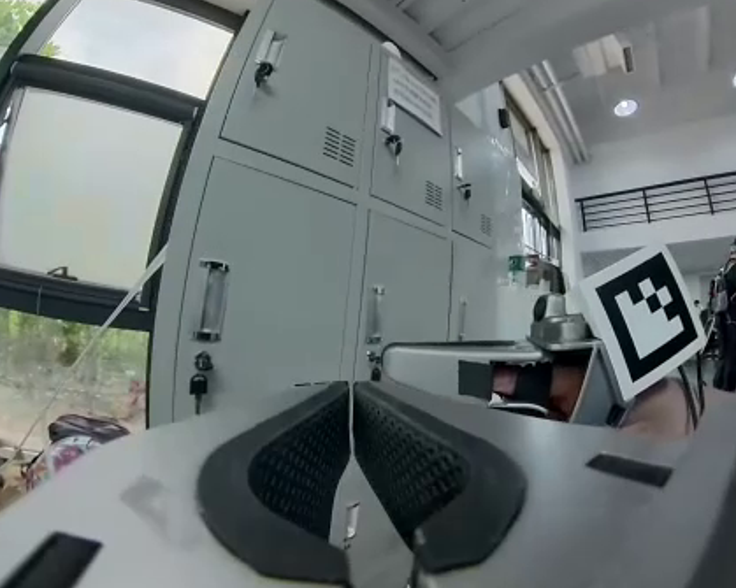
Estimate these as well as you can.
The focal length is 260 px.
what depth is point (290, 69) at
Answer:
14.1 inches
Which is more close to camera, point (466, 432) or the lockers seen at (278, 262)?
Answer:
Point (466, 432)
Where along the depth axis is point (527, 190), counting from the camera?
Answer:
131.6 inches
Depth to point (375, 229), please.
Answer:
19.6 inches
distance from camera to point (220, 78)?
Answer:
11.2 inches
